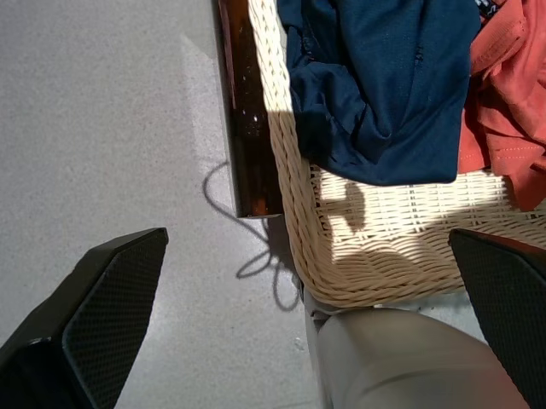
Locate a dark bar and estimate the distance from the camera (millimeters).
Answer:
(247, 129), 275 millimeters

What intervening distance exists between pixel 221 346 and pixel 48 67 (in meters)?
0.617

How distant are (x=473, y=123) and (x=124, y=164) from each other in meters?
0.561

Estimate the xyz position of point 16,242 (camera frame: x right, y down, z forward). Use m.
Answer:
(-0.495, 0.067, 0.642)

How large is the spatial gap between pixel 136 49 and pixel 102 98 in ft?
0.357

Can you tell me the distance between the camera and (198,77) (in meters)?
0.602

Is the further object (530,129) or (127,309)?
(530,129)

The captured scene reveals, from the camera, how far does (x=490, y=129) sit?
25.8 cm

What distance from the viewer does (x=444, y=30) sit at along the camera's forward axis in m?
0.213

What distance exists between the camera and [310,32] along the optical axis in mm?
238

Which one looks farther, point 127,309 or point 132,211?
point 132,211

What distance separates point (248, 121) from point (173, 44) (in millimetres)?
425

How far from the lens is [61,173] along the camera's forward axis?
2.059 feet

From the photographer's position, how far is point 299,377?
2.102 feet

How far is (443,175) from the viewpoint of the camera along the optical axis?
260 mm

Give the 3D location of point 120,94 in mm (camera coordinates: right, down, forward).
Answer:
(-277, -209, 610)

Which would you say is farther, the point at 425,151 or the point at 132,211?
the point at 132,211

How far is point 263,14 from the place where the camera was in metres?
0.216
